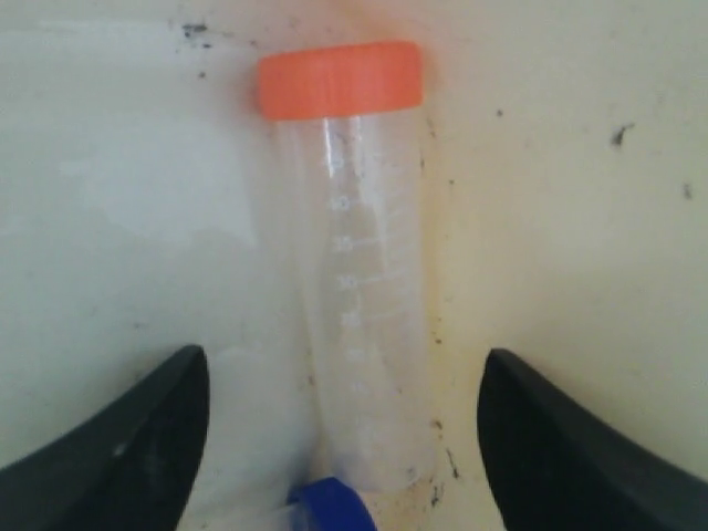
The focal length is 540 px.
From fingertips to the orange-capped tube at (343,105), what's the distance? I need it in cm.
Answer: 6.0 centimetres
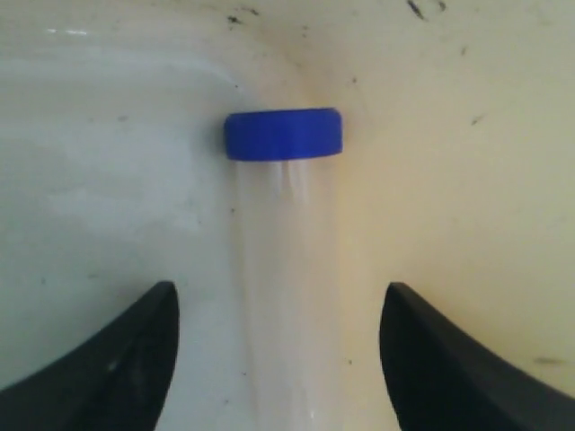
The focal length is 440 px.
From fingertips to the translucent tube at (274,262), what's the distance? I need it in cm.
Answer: 2.4 centimetres
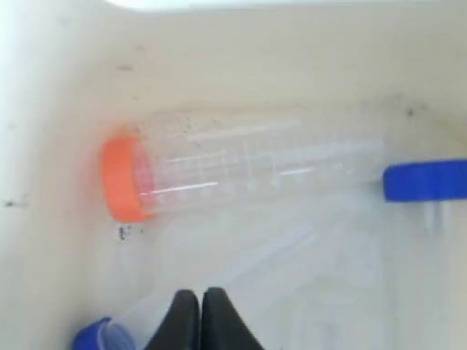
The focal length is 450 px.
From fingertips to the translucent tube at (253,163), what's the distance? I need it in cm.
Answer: 7.9 centimetres
